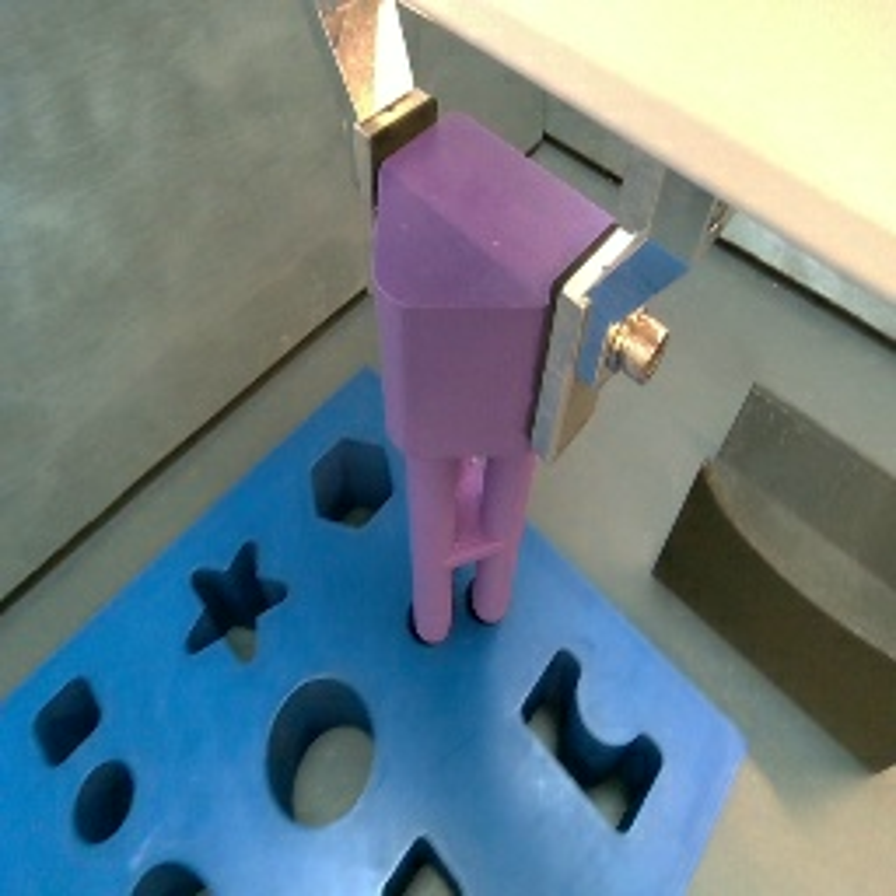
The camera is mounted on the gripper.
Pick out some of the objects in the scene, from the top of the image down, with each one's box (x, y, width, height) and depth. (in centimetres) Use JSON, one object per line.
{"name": "blue shape sorting board", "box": [0, 371, 742, 525], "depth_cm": 24.5}
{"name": "dark gray curved block", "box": [654, 388, 242, 382], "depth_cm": 29.6}

